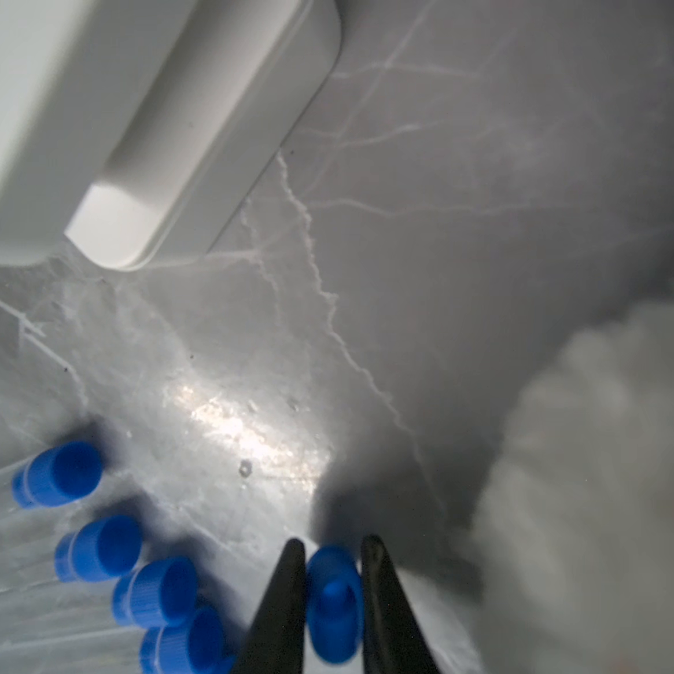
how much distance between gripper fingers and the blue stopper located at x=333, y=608 The gap between the jaw tips and the blue stopper located at x=333, y=608 is about 1.0 centimeters.
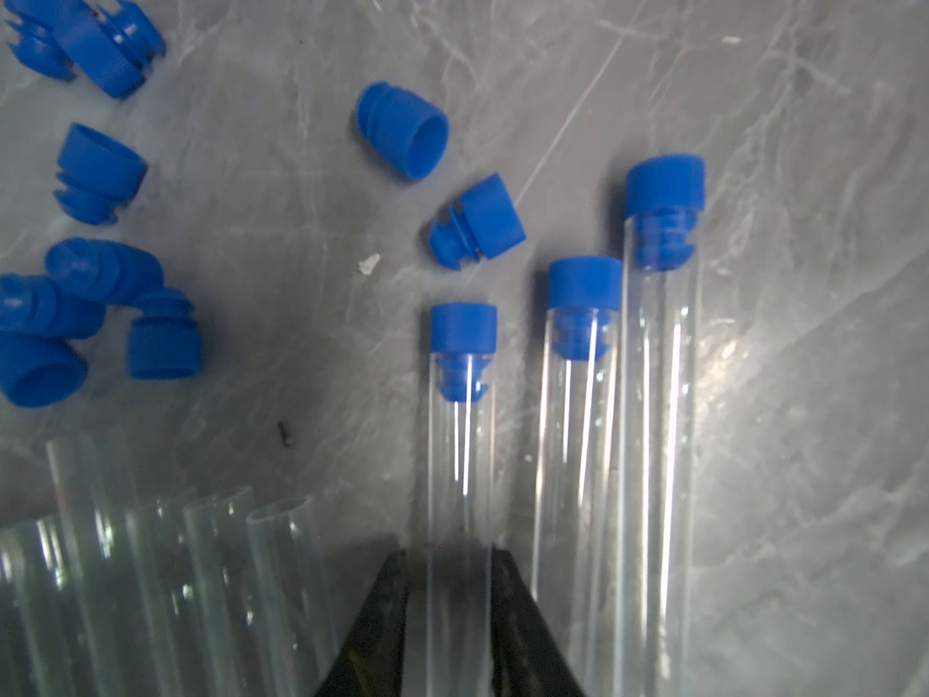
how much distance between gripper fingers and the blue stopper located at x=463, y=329 The gap between the jaw tips and the blue stopper located at x=463, y=329 is about 5.6 centimeters.
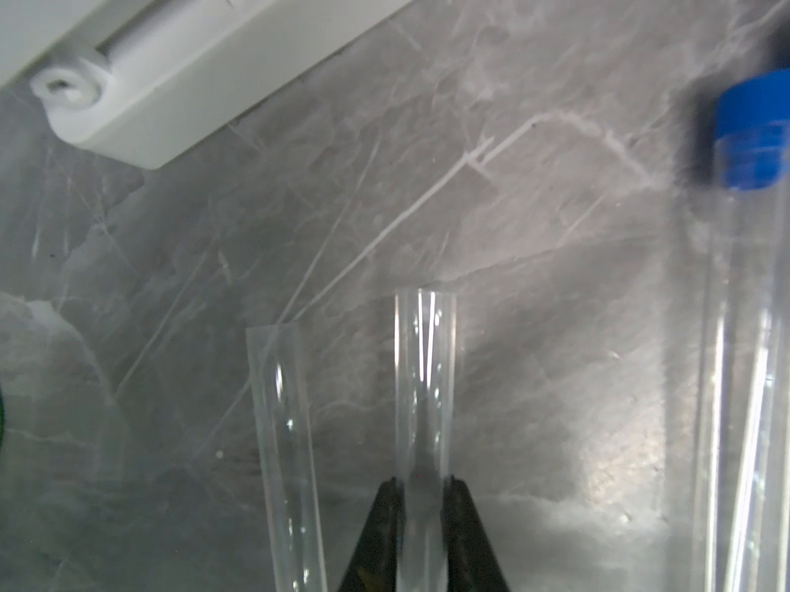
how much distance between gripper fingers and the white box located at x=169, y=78 The gap between the jaw tips and the white box located at x=169, y=78 is about 12.9 centimeters.
